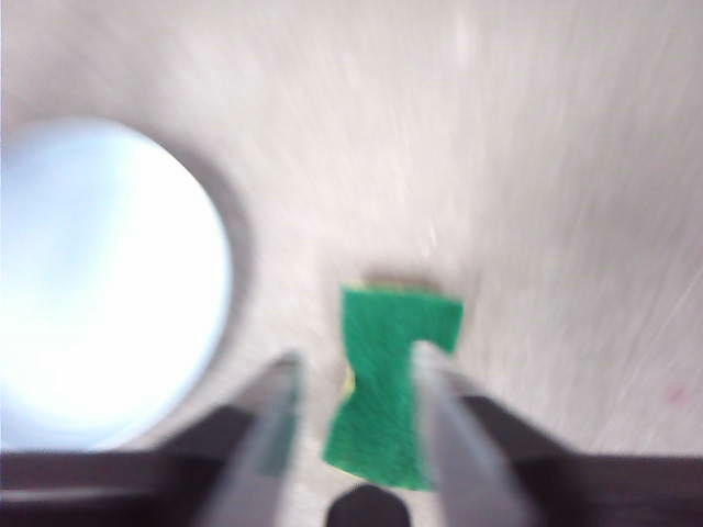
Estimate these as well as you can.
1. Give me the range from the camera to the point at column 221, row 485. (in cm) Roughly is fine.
7 centimetres.
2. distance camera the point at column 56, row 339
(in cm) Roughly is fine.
31 centimetres.
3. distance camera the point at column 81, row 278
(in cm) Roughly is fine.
32 centimetres.
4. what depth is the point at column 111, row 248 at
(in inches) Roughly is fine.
13 inches.
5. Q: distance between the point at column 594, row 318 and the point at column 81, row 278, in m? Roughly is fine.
0.32 metres.
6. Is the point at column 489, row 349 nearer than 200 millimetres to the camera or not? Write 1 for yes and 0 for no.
0
